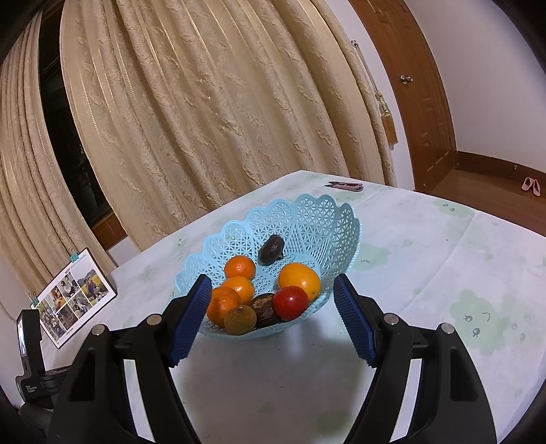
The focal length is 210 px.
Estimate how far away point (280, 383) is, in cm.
13.1
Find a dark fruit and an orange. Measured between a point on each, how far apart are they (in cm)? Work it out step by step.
Dark fruit: at (270, 252), depth ≈ 25.8 cm
Orange: at (239, 265), depth ≈ 24.4 cm
Difference in the image plane ≈ 3.9 cm
Depth difference = 25.8 - 24.4 = 1.4 cm
Straight-line distance = √(difference in the image plane² + depth difference²) = √(3.9² + 1.4²) = 4.1 cm
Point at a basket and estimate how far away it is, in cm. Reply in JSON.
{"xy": [321, 233], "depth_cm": 25.6}
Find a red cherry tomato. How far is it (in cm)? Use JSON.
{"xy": [290, 301], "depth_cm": 15.6}
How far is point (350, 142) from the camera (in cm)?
82.5
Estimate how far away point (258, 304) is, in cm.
18.3
